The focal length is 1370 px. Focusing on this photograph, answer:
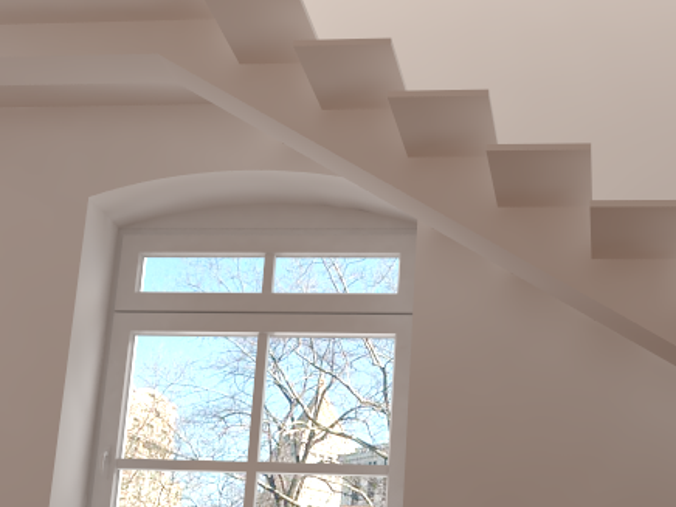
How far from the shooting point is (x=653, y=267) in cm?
422

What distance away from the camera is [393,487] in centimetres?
515

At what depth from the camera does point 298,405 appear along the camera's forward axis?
7183mm

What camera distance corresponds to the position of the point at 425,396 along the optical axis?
4.91 meters

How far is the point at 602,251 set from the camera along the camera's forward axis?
13.8 feet

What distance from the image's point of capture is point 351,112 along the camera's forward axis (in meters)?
4.59

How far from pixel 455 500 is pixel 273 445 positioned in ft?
8.15

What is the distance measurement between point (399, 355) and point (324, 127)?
113cm

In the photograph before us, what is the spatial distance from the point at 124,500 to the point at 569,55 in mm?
3449

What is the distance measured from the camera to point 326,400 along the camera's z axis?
7.16m

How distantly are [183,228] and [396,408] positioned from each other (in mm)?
1188

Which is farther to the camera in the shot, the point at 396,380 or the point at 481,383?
the point at 396,380

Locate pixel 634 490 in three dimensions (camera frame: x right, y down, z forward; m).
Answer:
(1.02, 0.82, 4.66)

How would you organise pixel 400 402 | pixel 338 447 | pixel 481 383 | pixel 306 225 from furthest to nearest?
pixel 338 447
pixel 306 225
pixel 400 402
pixel 481 383

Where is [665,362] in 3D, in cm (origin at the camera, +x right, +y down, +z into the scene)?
(115, 38, 479)

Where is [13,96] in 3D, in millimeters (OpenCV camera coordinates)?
(-1285, -619, 5534)

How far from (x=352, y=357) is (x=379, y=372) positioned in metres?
0.17

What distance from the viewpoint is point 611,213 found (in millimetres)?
3888

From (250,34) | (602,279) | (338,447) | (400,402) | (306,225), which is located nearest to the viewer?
(602,279)

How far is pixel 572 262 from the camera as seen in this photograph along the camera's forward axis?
428cm

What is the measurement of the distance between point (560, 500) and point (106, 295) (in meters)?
2.05

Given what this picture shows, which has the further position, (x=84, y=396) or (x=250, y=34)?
(x=84, y=396)

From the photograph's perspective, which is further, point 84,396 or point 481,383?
point 84,396
